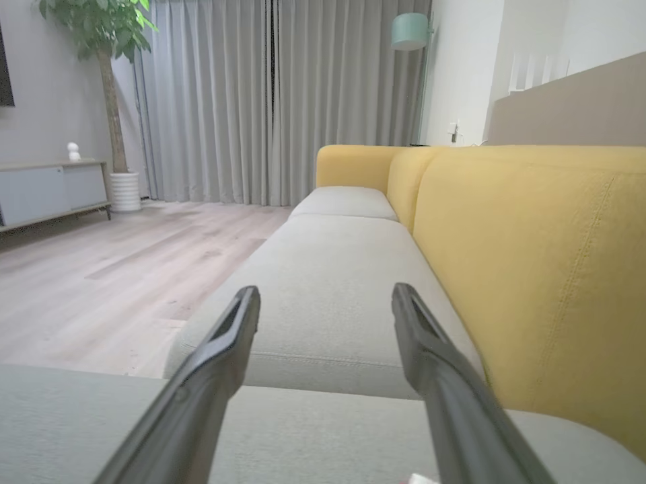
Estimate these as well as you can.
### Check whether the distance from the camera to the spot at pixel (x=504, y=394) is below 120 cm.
yep

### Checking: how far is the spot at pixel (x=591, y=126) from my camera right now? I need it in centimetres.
86.7

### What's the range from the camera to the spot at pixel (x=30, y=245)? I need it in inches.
81.9

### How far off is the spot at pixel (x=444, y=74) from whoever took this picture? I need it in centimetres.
244.2

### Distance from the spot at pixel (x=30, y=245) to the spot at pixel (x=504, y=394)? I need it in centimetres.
268.8

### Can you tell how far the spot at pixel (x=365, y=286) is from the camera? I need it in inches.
29.1

